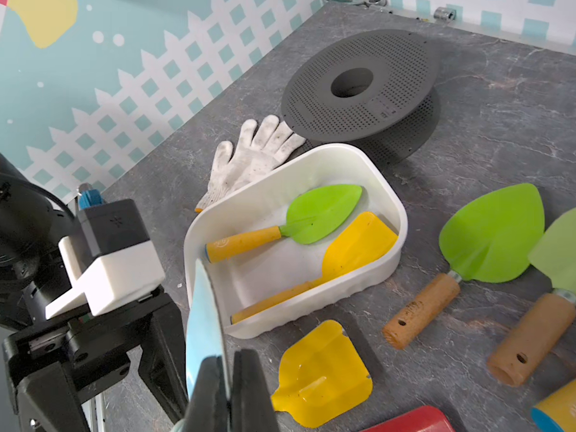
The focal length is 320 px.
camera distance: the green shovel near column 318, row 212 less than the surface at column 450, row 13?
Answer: Yes
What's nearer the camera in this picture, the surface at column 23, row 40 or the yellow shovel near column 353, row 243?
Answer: yellow shovel near column 353, row 243
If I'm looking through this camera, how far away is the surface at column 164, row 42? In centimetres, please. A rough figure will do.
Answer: 61
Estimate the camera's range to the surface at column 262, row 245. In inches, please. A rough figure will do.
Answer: 17
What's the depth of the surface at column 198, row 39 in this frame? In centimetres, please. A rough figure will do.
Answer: 65
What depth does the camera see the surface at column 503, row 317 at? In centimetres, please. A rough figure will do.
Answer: 33
